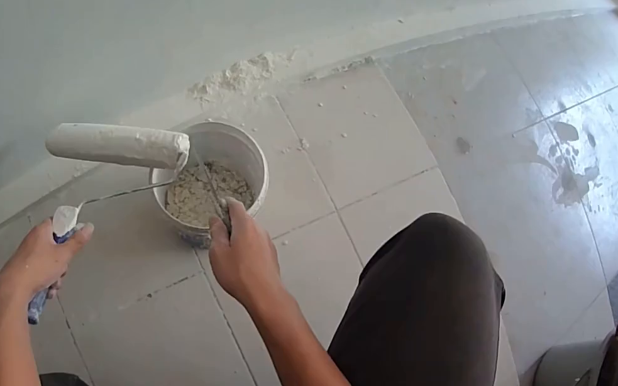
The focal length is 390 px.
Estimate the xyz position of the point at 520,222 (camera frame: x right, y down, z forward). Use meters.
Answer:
(0.569, 0.049, 0.921)

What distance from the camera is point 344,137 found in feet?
2.834

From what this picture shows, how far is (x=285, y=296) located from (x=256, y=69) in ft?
1.926

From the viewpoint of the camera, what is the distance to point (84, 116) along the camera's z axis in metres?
0.667

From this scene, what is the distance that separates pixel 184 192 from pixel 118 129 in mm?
233

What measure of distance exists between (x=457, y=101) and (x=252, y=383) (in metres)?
0.906

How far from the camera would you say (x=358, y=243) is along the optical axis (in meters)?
0.793

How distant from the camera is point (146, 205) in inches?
29.01

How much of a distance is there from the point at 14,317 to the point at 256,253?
0.862 feet

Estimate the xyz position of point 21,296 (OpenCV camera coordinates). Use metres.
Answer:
(-0.286, 0.096, 0.300)

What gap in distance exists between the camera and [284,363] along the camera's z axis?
35.8 centimetres

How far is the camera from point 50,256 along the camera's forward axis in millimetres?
356

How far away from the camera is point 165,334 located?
2.138ft

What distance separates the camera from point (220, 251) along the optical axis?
1.329ft

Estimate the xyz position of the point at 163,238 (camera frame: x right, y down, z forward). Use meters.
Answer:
(-0.284, 0.086, 0.718)

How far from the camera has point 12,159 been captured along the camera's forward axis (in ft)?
2.002

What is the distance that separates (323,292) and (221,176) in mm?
304
